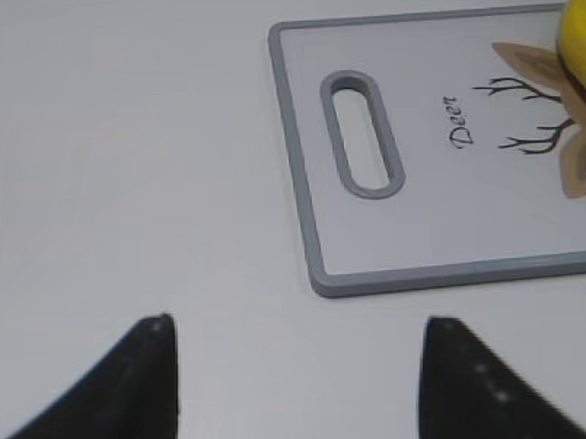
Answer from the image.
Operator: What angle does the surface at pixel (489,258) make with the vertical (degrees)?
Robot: roughly 89 degrees
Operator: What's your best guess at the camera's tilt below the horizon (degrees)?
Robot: roughly 54 degrees
